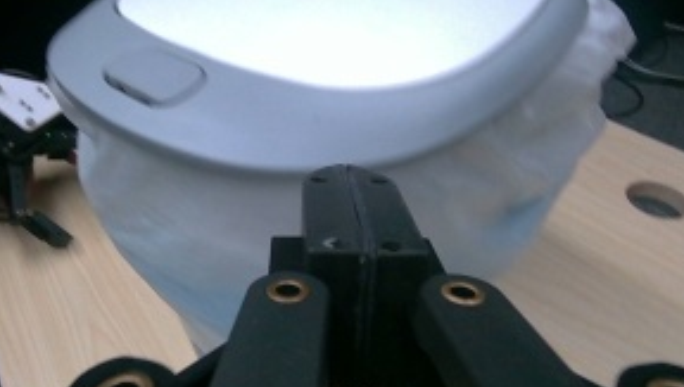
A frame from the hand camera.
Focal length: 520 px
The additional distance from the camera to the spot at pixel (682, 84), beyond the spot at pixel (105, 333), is 155.5 cm.
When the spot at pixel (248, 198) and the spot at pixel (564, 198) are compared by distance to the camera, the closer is the spot at pixel (248, 198).
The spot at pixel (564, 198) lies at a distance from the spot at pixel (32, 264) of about 46.8 cm.
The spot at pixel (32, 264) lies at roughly 42.0 cm from the camera.
